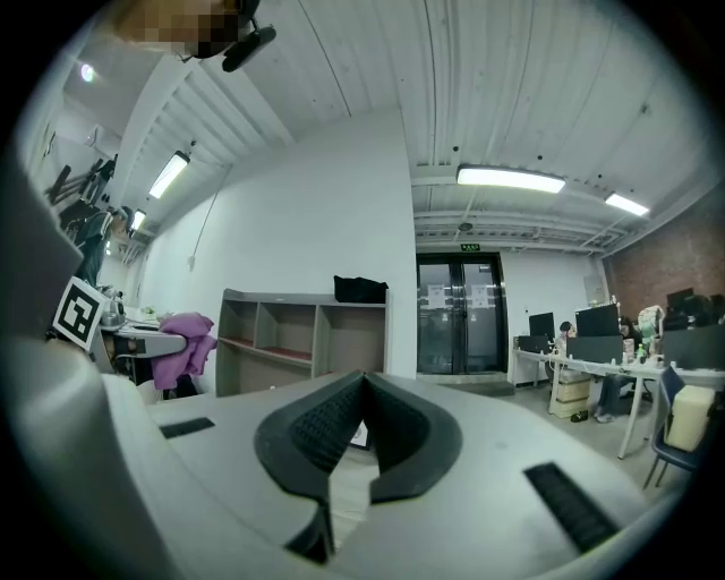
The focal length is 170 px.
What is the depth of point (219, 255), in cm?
109.1
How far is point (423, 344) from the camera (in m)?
3.05
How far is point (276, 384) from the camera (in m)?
0.70
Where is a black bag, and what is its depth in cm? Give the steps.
Location: (360, 290)
Endpoints: (334, 288), (385, 293)
Size in pixels = √((385 - 334)² + (293 - 288)²) = 51 px
True size ≈ 20.1 cm
Distance = focal length × true size / size in pixels = 170 × 20.1 / 51 = 67.0 cm
